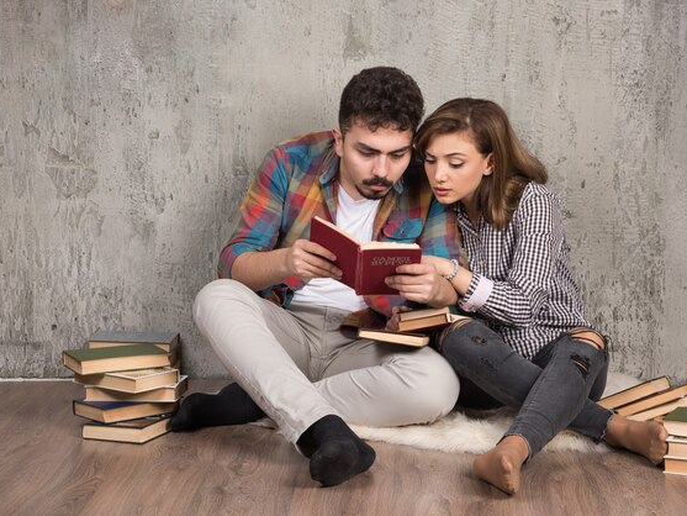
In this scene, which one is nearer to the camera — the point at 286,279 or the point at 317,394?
the point at 317,394

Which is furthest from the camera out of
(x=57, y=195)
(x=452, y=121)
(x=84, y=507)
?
(x=57, y=195)

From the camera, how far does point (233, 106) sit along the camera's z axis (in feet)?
11.0

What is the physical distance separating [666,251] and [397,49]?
1.17m

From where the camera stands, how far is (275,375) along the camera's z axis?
8.21 feet

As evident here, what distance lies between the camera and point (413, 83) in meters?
2.75

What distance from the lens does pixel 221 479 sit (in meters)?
2.42

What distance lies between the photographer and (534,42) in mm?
3324

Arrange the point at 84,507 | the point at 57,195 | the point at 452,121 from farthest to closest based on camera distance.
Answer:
the point at 57,195 → the point at 452,121 → the point at 84,507

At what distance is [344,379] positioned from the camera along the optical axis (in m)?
2.78

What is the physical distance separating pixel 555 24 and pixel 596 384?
1.26m

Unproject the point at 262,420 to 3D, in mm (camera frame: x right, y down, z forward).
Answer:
(-241, 481, 2888)

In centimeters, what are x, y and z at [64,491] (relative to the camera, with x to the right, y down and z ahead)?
(-67, 56, 233)

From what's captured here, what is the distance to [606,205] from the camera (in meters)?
3.40

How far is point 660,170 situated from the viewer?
133 inches

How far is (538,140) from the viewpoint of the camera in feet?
11.0

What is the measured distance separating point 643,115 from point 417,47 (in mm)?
813

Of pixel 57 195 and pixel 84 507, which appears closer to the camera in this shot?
pixel 84 507

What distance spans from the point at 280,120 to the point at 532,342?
1168mm

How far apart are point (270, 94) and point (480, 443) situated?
1.41 metres

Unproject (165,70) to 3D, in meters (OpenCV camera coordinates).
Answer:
(-0.61, -0.64, 3.32)

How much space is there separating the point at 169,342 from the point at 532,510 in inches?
52.8

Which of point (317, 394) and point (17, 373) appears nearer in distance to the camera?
point (317, 394)
